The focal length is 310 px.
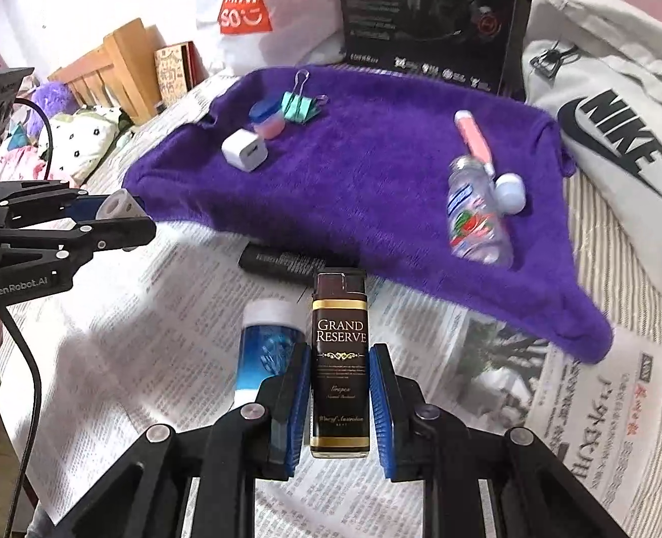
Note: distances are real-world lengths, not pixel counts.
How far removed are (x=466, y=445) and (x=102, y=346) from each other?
0.806 ft

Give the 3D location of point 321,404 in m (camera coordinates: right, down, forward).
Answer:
(-0.004, 0.050, 0.107)

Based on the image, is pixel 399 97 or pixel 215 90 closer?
pixel 399 97

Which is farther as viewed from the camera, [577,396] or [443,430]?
[577,396]

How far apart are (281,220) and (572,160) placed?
0.942 feet

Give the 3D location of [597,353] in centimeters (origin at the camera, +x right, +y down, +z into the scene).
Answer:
(16.5, 5.2, 13.5)

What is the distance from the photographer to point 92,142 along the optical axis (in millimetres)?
760

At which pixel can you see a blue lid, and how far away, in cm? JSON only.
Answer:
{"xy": [261, 115], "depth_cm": 25.6}

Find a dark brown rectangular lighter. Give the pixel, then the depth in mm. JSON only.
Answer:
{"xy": [340, 363], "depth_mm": 114}

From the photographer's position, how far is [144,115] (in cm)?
74.9

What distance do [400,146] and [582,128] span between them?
0.18 m

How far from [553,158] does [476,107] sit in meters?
0.10

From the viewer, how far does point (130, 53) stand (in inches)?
21.91

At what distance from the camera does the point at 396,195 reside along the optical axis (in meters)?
0.23

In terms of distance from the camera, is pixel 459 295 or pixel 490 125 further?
pixel 490 125

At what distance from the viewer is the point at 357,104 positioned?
298mm

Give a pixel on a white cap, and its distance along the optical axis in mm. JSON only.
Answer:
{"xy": [510, 193], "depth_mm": 193}

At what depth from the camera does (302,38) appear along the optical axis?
32.5 centimetres

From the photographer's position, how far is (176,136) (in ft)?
0.84

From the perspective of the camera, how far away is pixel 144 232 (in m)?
0.17
